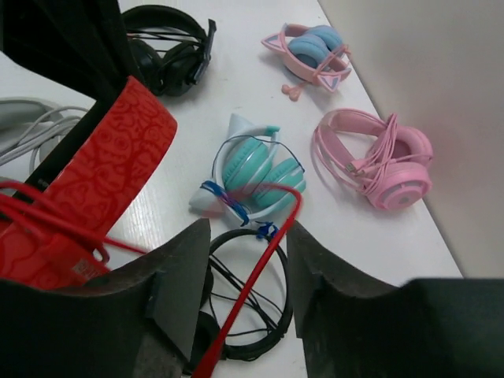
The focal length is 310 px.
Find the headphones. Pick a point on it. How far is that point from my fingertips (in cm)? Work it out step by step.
Where the fingertips would meet: pixel (246, 226), depth ~ 14.9 cm
Headphones: pixel (390, 176), depth ~ 49.4 cm
Ahead = object depth - fingertip depth = 49.4 - 14.9 = 34.5 cm
Right of the fingertips ~ 21.8 cm
Down from the fingertips ~ -3.5 cm
Total distance = sqrt(ahead**2 + right**2 + down**2) = sqrt(34.5**2 + 21.8**2 + (-3.5)**2) = 41.0 cm
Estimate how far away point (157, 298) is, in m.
0.069
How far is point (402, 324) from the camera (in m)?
0.031
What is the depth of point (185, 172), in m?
0.477
